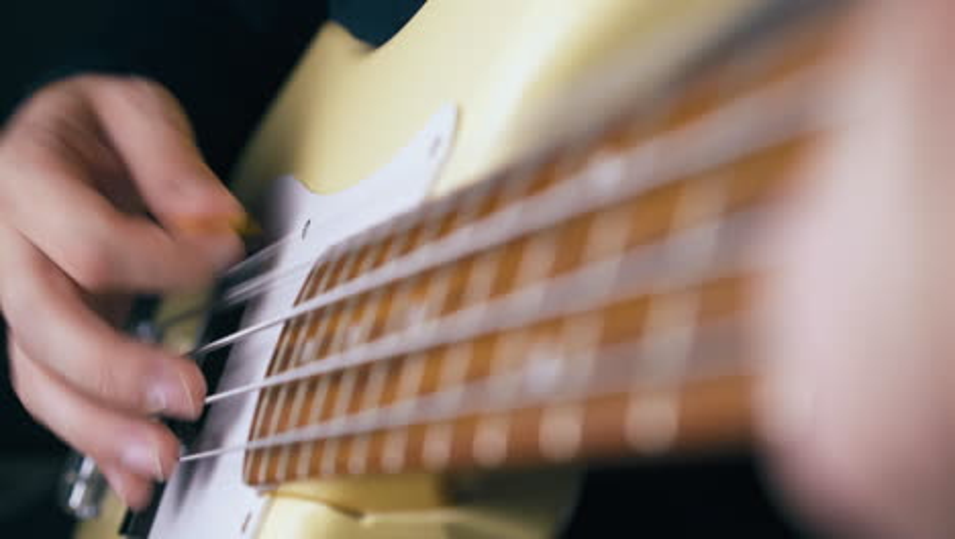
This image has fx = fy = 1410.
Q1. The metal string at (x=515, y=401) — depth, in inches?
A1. 12.3 in

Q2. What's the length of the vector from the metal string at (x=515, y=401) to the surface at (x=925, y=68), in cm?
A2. 11.3 cm

